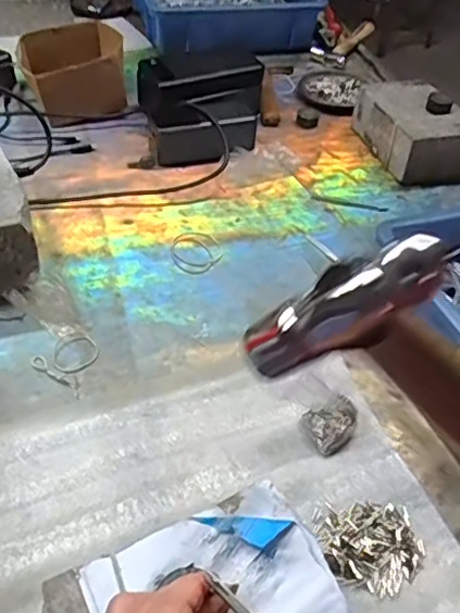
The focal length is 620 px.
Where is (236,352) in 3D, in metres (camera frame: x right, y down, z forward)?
(0.006, 0.041, 0.542)

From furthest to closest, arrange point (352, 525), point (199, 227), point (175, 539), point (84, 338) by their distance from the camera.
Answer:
point (199, 227)
point (84, 338)
point (352, 525)
point (175, 539)

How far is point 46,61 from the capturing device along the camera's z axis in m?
0.86

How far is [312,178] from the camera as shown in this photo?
74.4 cm

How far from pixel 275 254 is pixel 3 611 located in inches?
16.18

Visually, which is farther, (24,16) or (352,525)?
(24,16)

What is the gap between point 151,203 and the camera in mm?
685

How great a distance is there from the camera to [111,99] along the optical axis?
80.2cm

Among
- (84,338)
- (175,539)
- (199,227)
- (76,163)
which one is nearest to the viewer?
(175,539)

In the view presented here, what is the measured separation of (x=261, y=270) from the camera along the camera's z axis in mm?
630

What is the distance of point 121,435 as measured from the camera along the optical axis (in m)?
0.47

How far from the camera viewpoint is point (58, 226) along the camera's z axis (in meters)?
0.65

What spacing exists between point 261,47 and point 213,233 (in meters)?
0.46

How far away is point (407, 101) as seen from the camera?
30.31 inches

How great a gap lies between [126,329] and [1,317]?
0.11 m

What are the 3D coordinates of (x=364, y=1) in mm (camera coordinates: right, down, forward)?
(544, -1231, 2531)

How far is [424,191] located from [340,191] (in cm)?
10.2

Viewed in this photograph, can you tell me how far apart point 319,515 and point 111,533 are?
147 mm

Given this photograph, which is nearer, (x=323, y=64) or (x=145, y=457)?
(x=145, y=457)

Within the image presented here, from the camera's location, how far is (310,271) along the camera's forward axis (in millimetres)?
634

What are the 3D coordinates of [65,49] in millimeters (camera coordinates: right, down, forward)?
(-228, -357, 859)

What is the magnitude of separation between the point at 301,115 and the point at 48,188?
1.167 feet

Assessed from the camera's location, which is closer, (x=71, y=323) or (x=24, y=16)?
(x=71, y=323)
